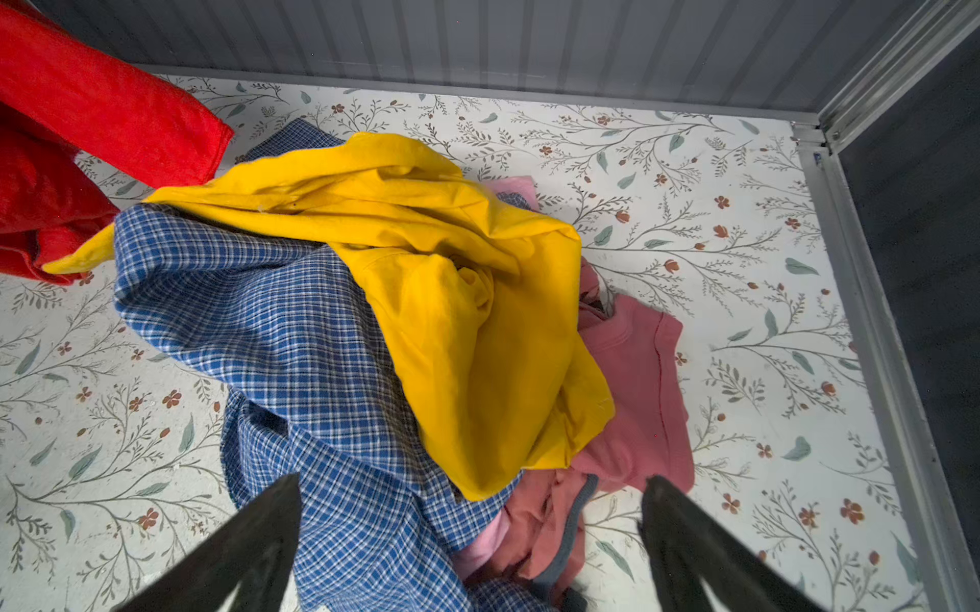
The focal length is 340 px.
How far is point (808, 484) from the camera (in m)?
0.284
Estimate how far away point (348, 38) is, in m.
0.492
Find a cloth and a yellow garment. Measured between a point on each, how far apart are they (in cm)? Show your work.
Cloth: at (641, 447), depth ~ 22.8 cm
Yellow garment: at (386, 196), depth ~ 22.3 cm
Gap across the image ~ 22.9 cm
Depth gap = 22.8 - 22.3 = 0.5 cm
Total distance = sqrt(gap across the image**2 + depth gap**2) = sqrt(22.9**2 + 0.5**2) = 22.9 cm
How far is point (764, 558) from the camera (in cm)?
26.7
